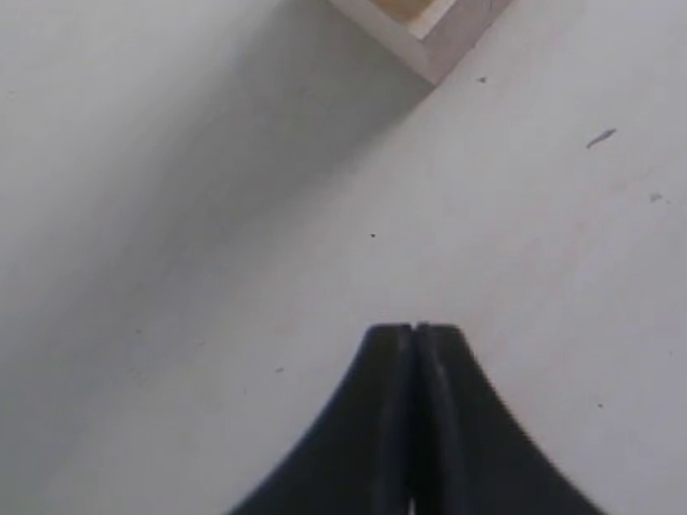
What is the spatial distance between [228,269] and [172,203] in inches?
1.51

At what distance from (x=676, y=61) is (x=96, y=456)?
0.964 ft

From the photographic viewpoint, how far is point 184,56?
1.185 ft

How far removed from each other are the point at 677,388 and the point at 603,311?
4.1 centimetres

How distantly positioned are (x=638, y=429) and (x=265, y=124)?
19.9 centimetres

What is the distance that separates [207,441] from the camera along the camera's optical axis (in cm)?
35.7

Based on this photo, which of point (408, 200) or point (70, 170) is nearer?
point (408, 200)

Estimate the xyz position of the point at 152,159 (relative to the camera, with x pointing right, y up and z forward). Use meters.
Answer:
(-0.083, 0.043, 0.363)

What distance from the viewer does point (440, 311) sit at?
1.116 ft

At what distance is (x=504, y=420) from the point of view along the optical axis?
0.091 metres

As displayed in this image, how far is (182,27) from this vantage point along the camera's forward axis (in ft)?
1.186

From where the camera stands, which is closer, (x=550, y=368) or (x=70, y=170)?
(x=550, y=368)

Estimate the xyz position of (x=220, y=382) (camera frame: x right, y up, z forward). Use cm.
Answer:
(-5.1, -5.2, 35.7)

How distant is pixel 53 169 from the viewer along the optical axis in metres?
0.371

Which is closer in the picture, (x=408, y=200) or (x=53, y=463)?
(x=408, y=200)

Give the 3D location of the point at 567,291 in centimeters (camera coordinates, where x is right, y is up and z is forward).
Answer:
(9.2, -1.4, 33.1)

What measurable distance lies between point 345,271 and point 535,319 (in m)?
0.082

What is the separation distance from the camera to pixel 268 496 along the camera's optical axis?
77 millimetres

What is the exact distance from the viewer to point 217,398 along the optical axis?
357 millimetres

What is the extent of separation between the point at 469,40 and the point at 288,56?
0.081 m

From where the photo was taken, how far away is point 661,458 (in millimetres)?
324
